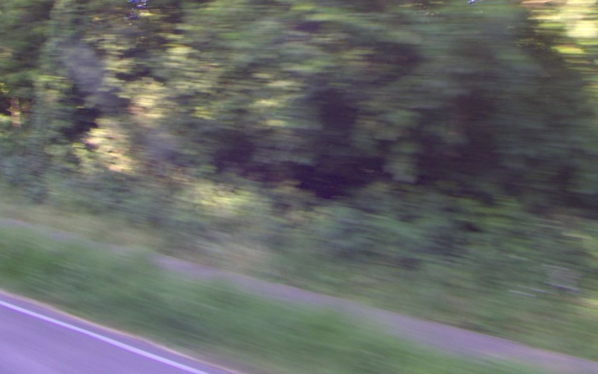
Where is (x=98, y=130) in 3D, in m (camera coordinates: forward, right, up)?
(13.80, -4.40, 1.20)

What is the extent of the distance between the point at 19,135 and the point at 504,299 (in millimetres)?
11112

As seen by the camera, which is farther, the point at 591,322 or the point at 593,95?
the point at 593,95

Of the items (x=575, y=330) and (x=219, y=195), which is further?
(x=219, y=195)

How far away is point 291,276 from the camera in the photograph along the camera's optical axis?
888cm

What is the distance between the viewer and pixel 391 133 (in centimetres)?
896

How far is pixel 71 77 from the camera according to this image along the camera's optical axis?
1312 cm

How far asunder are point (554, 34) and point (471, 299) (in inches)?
172

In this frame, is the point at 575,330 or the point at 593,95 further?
the point at 593,95

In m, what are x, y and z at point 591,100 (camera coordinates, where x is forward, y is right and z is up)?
(8.66, 3.73, 1.08)

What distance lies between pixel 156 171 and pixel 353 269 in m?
4.76

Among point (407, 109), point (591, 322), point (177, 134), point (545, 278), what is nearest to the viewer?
point (591, 322)

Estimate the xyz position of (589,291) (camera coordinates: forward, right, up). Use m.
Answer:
(8.36, 3.51, -1.22)

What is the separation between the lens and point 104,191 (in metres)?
11.9

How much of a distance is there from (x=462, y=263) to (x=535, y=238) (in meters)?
1.13

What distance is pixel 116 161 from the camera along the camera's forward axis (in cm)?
1314

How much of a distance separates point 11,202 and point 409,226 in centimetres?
758

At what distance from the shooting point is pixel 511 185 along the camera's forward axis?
9.88m

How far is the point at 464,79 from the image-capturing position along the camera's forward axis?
7659mm

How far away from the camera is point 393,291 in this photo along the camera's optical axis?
822 cm

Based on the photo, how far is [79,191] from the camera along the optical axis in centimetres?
1061

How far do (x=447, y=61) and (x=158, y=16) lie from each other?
7.45 metres

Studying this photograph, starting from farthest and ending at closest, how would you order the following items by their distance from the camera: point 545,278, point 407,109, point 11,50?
point 11,50, point 407,109, point 545,278
